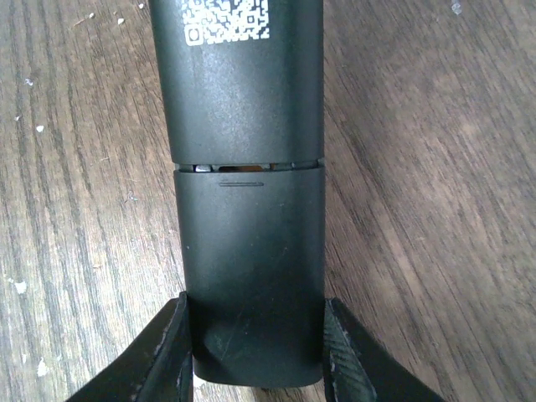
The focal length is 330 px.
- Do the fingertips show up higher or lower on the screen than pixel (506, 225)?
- lower
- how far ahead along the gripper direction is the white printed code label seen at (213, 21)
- 0.8 cm
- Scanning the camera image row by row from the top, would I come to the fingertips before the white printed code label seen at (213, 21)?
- no
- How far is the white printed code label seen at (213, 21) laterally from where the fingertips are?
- left 1.3 cm
